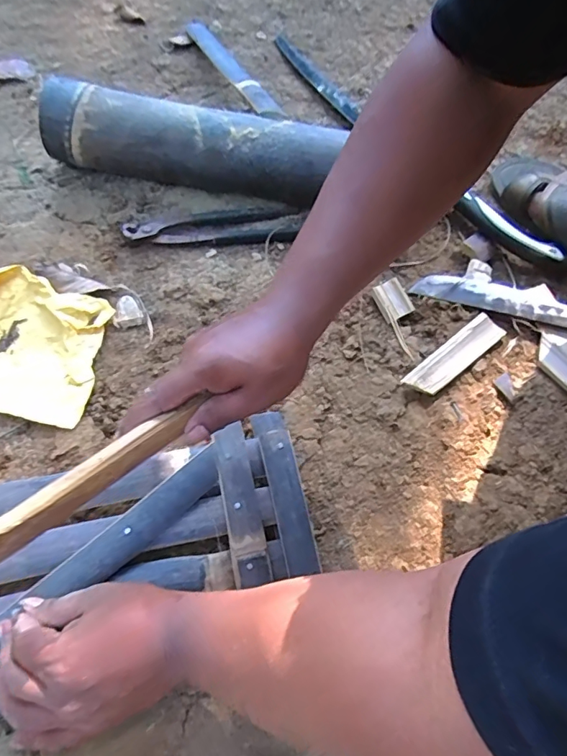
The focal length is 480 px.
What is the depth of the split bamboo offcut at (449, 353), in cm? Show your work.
Edges: (415, 389), (494, 323)
Real size ≈ 11.7 cm
Size in the image = √((494 - 415)² + (389 - 323)²) = 103 px
Depth = focal length × real size / size in the image = 480 × 11.7 / 103 = 54.5 cm
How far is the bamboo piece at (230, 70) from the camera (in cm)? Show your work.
Edges: (190, 22), (278, 119)
Real size ≈ 19.1 cm
Size in the image = √((278 - 190)² + (119 - 22)²) = 131 px
Depth = focal length × real size / size in the image = 480 × 19.1 / 131 = 70.0 cm
